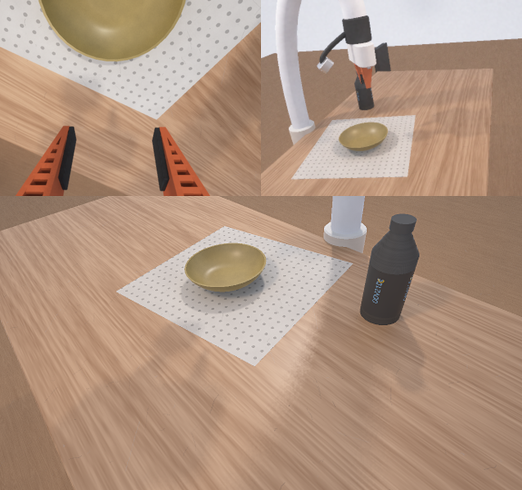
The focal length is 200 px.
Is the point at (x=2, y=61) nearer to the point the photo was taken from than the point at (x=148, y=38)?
no
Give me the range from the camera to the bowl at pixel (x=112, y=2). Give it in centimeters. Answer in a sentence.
The camera is 23.5 cm from the bowl at pixel (x=112, y=2).
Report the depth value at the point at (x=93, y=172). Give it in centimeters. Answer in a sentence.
I'd estimate 48.7 cm.
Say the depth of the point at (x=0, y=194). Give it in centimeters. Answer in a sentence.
I'd estimate 211.0 cm.
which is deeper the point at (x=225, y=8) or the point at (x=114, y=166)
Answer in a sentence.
The point at (x=114, y=166) is more distant.
